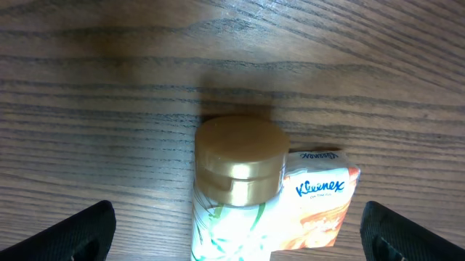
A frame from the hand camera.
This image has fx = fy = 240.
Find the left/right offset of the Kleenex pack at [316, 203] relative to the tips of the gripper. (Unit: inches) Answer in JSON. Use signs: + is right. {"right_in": 2.1}
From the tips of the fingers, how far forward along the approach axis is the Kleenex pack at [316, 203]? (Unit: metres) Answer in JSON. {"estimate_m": 0.042}
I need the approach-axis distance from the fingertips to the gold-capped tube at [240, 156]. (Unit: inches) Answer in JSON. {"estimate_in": 0.7}
